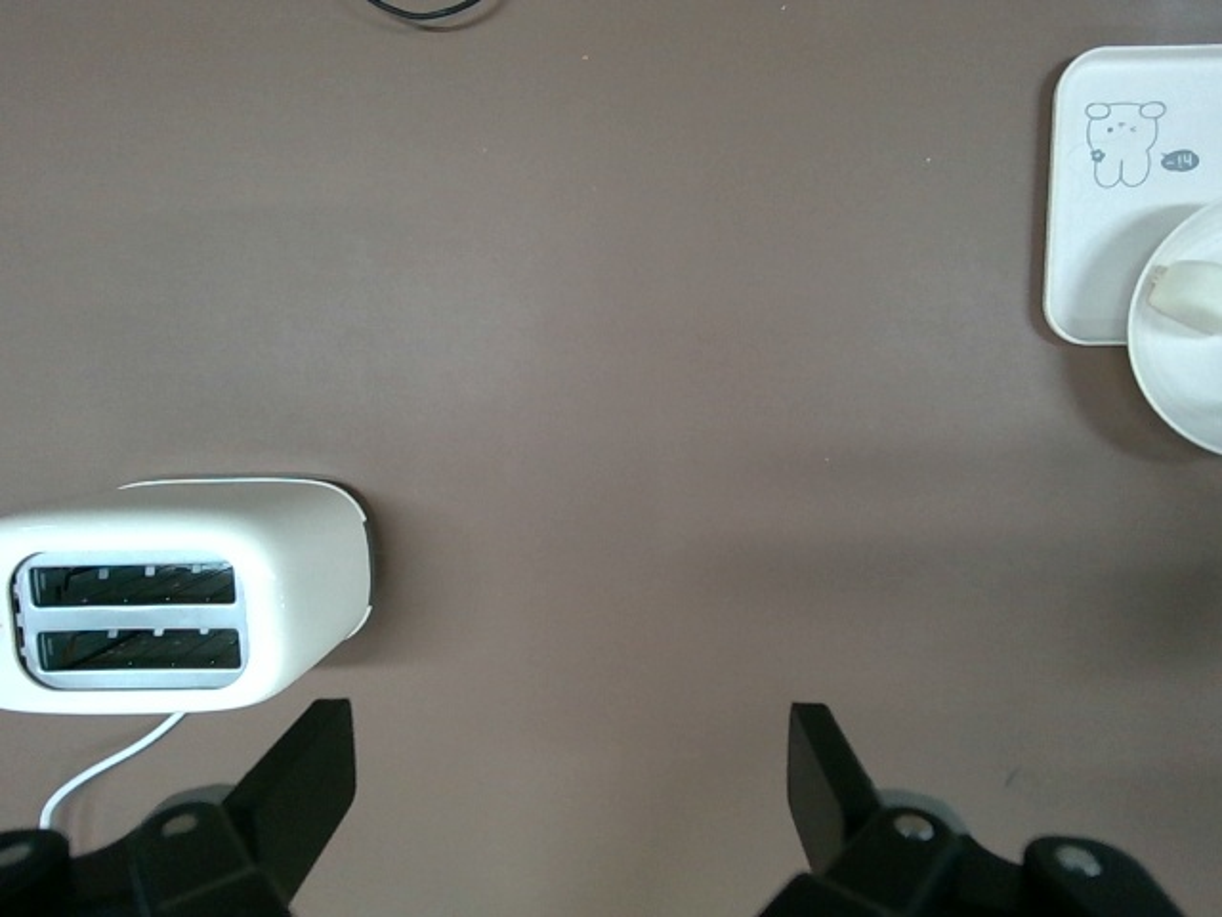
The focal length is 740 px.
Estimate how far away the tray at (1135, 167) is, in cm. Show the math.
Actual size ≈ 19.1 cm
Opposite edges: (1129, 306), (1141, 48)
Apparent size = √((1141 − 1129)² + (306 − 48)²) = 258 px
Depth = focal length × actual size ÷ apparent size = 740 × 19.1 ÷ 258 = 54.8 cm
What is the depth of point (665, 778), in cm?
60.9
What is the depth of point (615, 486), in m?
0.588
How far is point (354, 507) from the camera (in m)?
0.578
